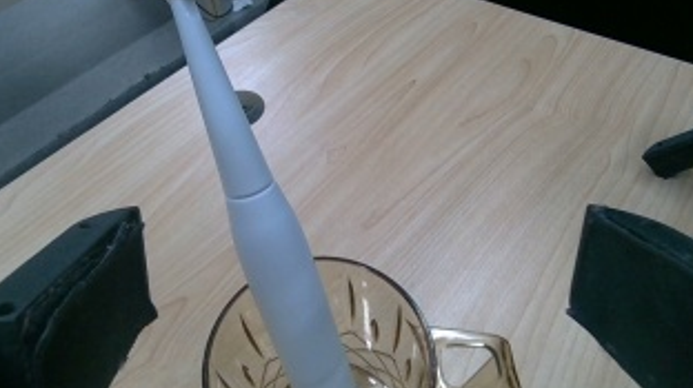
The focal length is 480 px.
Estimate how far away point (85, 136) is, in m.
0.40
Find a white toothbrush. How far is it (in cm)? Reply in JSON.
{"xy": [272, 247], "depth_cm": 14.7}
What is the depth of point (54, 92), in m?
1.46
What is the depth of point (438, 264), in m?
0.29
